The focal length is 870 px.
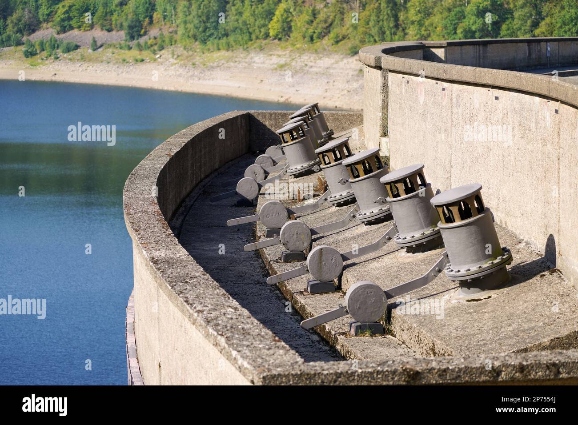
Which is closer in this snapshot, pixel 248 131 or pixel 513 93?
pixel 513 93

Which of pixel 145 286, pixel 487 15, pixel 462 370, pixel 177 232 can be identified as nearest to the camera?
pixel 462 370

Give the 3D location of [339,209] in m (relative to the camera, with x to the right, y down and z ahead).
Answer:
(0.81, -0.05, 14.01)

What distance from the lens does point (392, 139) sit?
51.0 ft

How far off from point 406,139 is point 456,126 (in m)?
2.90

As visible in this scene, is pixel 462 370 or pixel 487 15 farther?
pixel 487 15

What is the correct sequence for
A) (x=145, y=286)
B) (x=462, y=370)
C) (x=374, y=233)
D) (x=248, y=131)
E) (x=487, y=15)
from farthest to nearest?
(x=487, y=15) > (x=248, y=131) > (x=374, y=233) > (x=145, y=286) > (x=462, y=370)

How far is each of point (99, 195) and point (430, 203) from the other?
104 ft

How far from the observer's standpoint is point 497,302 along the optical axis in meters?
8.30

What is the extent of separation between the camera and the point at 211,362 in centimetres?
559

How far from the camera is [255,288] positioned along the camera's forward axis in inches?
443

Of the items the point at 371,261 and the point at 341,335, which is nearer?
the point at 341,335

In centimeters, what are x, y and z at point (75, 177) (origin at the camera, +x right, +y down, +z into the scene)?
(-1085, -178, 4419)

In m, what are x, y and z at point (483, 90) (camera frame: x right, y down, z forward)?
(2.37, -1.49, 10.59)

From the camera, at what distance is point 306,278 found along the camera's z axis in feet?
35.7

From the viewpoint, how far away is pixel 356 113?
76.9 ft

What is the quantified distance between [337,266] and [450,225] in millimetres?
2078

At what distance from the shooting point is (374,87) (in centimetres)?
1739

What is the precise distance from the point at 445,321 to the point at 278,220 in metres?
5.27

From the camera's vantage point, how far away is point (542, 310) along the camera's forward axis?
7.79 m

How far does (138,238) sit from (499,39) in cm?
1977

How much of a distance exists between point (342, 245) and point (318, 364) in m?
7.04

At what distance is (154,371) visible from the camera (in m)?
7.79
